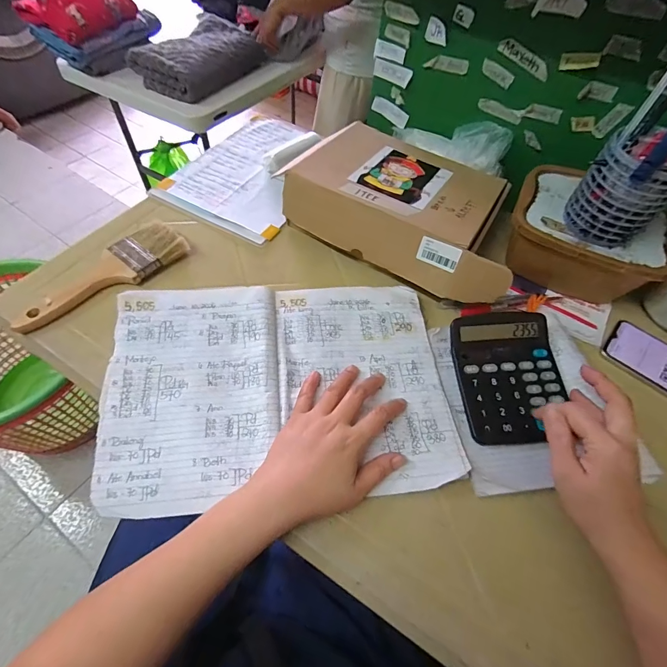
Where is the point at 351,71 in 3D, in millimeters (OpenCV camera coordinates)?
(55, -821, 1173)

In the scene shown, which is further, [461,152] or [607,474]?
[461,152]

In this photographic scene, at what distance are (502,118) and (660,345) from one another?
0.39m

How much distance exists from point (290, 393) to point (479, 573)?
0.25 m

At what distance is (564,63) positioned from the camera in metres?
0.48

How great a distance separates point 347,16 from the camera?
1.07 metres

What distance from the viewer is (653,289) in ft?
1.64

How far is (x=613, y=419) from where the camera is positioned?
34.2cm

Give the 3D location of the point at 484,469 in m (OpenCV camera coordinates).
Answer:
(0.154, 0.138, 0.381)

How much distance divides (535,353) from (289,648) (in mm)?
409

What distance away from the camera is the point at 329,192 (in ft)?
1.59

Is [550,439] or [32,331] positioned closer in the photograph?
[550,439]

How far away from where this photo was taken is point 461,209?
484 mm

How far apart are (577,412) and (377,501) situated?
203mm

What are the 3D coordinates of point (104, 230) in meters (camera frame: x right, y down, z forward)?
(-0.325, -0.145, 0.531)

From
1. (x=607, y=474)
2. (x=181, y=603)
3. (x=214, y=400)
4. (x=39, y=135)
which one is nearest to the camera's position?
(x=181, y=603)

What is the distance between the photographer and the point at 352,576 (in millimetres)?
332

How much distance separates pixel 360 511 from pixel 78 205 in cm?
176.9

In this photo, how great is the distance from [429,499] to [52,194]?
191.6 cm

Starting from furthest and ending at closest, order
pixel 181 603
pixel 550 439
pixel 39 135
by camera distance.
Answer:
pixel 39 135 > pixel 550 439 > pixel 181 603

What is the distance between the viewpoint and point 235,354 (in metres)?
0.43

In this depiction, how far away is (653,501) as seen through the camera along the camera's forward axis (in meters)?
0.46

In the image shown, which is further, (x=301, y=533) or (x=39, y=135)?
(x=39, y=135)
